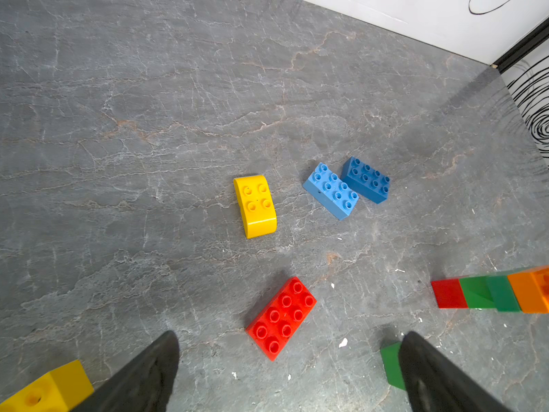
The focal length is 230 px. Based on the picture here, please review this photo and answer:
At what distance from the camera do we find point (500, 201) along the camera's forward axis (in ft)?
1.309

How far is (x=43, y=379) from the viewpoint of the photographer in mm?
142

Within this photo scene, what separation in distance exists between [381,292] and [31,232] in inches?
13.23

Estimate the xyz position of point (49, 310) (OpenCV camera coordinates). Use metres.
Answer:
(-0.166, 0.073, 0.182)

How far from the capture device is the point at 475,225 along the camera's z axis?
1.164 feet

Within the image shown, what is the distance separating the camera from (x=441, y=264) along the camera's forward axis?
1.004 ft

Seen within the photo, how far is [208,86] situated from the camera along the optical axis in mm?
291

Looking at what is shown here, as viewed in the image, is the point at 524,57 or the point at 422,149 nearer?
the point at 422,149

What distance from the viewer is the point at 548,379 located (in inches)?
11.57

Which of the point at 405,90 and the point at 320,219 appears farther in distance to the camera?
the point at 405,90

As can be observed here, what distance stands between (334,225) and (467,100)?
47.6 centimetres

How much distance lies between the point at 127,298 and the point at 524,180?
708 mm

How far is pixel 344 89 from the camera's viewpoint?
36.8cm

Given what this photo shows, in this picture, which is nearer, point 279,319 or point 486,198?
point 279,319

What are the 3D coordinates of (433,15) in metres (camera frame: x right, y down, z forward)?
(0.356, -0.398, 0.492)

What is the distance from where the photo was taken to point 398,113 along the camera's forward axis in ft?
1.283

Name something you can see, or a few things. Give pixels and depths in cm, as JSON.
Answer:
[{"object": "red oblong brick", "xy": [281, 318], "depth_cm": 20.7}, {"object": "light blue brick", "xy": [331, 191], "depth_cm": 27.0}, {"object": "green square brick", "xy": [389, 364], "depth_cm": 22.9}]

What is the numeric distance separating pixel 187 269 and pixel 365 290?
19.4 centimetres
